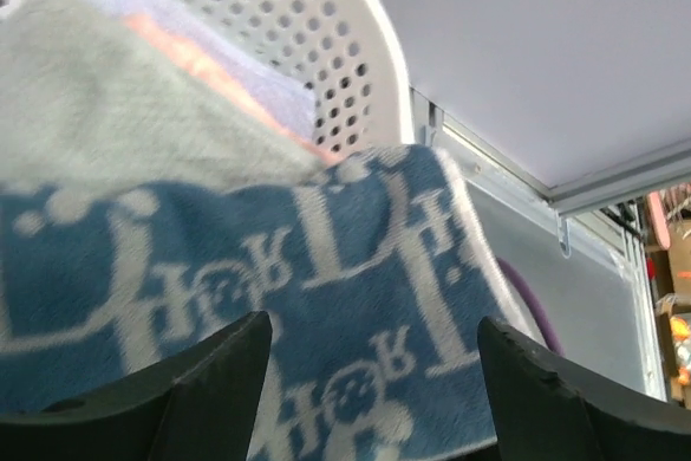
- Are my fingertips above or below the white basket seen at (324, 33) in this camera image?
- Below.
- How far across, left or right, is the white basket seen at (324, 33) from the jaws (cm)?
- 2.9cm to the left.
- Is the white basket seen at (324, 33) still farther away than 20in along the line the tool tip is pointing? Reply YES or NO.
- NO.
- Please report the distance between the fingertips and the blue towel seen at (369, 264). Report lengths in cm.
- 3.8cm.
